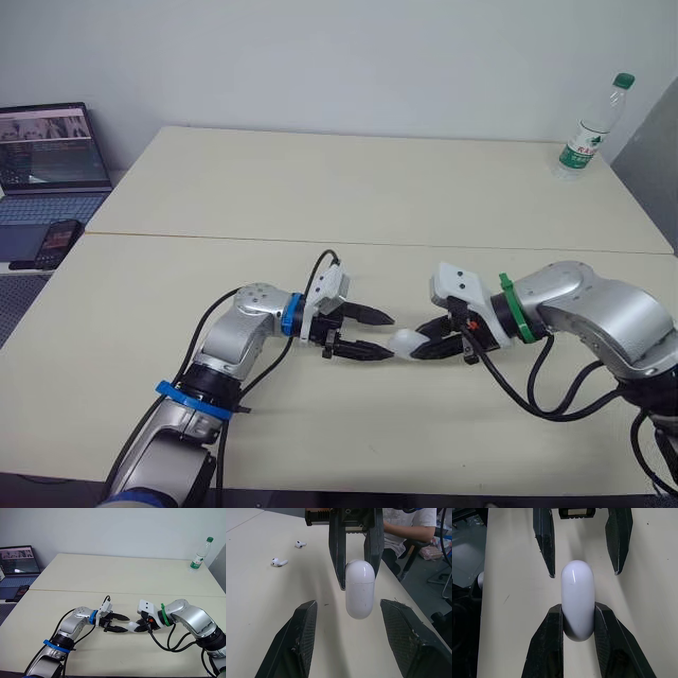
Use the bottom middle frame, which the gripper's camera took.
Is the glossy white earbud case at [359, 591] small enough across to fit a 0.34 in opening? No.
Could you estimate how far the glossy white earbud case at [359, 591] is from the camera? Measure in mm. Depth: 93 mm.
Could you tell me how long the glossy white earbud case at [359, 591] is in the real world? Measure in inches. It's 1.7 in long.
